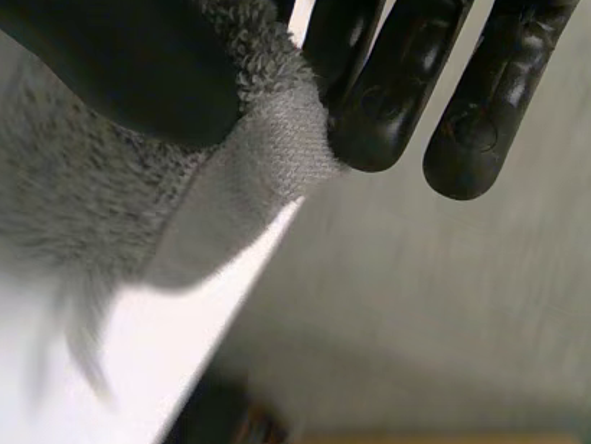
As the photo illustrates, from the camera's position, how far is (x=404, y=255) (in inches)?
30.97

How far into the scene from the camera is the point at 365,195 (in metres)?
0.751

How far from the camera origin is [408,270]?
800 mm

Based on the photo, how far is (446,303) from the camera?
821mm

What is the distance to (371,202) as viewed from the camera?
0.754 metres

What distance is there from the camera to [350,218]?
0.783 meters

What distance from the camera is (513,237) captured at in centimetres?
72.8

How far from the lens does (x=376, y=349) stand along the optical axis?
913 mm

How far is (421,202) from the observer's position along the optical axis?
73.6cm
